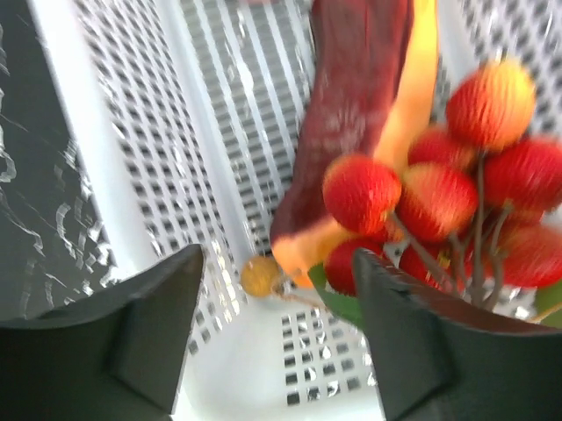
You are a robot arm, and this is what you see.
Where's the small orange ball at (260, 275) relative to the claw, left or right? Left, I think.
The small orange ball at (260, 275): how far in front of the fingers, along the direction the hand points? Estimated 37 mm.
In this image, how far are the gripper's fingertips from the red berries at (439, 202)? Distance is 78 mm.
